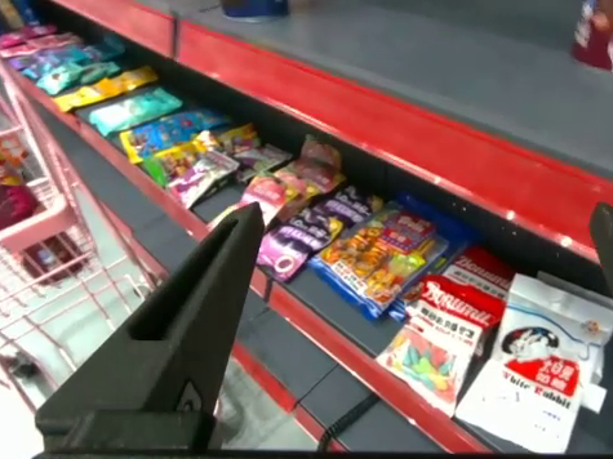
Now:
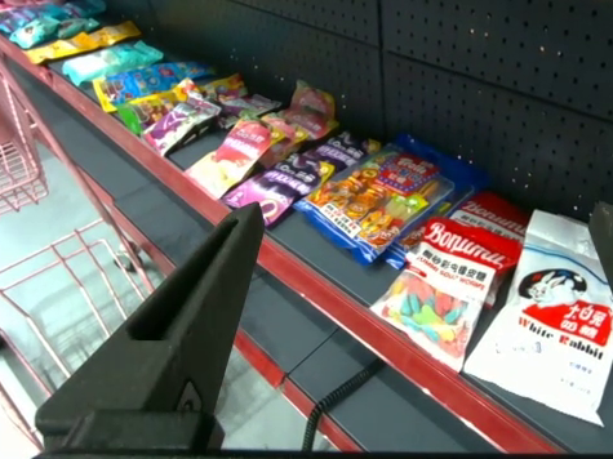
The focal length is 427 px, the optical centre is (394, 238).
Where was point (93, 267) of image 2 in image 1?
[117, 298]
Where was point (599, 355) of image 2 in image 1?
[567, 404]
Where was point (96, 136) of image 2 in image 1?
[112, 166]
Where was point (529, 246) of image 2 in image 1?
[512, 305]
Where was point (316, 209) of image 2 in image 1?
[328, 267]
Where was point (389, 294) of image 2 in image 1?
[392, 346]
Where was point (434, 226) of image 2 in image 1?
[430, 284]
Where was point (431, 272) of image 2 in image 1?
[428, 328]
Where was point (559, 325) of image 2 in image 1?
[534, 377]
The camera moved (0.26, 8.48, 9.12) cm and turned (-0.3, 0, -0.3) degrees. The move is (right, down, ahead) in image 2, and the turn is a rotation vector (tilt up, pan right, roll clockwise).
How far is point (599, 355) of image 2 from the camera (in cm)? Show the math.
Same point in image 1: (567, 404)
Lens distortion: small
Without the rotation = (567, 404) rotated by (0.3, 0, 0.3) degrees = (566, 402)
Shift in y = 402 − 355 = 47 px
Pixels from centre = 402 − 238 = 164 px
Depth = (focal length × move down − pixels from centre × move ahead) ÷ shift = (427 × 8.48 − 164 × 9.12) ÷ 47 = (3620.96 − 1495.68) ÷ 47 = 2125.28 ÷ 47 = 45.2 cm
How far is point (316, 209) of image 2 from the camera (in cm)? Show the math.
Same point in image 1: (328, 267)
Lens distortion: small
Without the rotation = (328, 267) rotated by (0.3, 0, 0.3) degrees = (328, 264)
Shift in y = 264 − 209 = 55 px
Pixels from centre = 264 − 238 = 26 px
Depth = (focal length × move down − pixels from centre × move ahead) ÷ shift = (427 × 8.48 − 26 × 9.12) ÷ 55 = (3620.96 − 237.12) ÷ 55 = 3383.84 ÷ 55 = 61.5 cm
